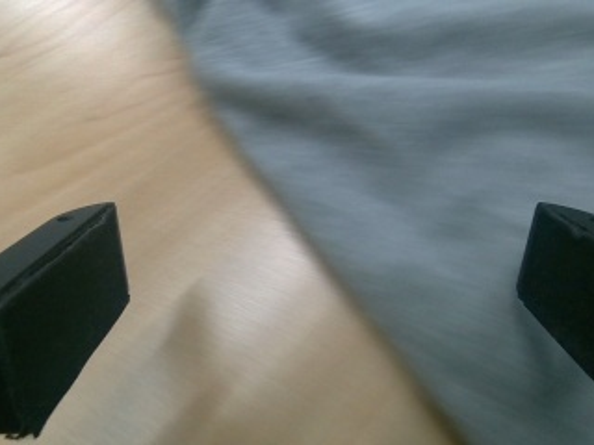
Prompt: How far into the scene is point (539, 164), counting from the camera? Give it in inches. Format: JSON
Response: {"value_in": 5.4}

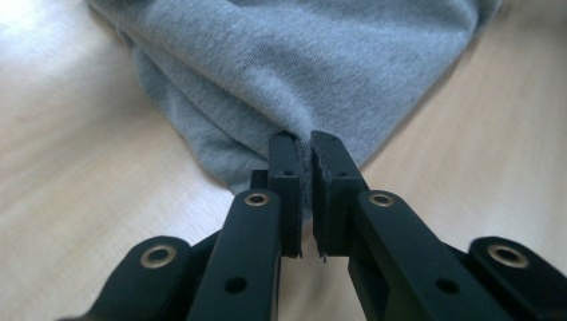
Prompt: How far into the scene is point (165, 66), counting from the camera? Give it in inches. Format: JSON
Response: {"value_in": 4.8}

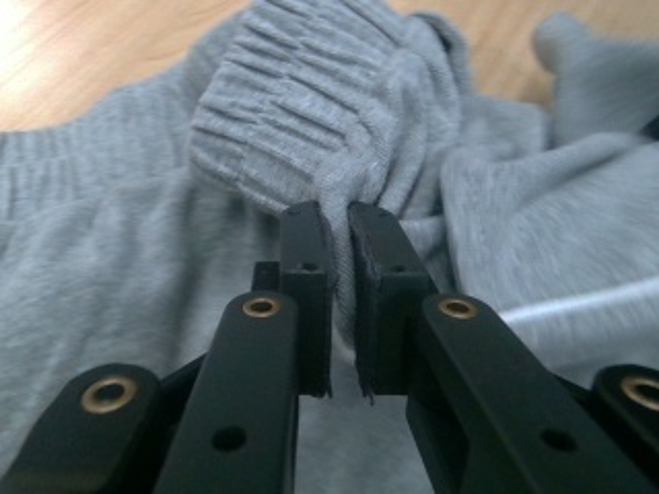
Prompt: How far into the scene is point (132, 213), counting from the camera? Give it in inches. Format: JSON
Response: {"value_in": 6.4}

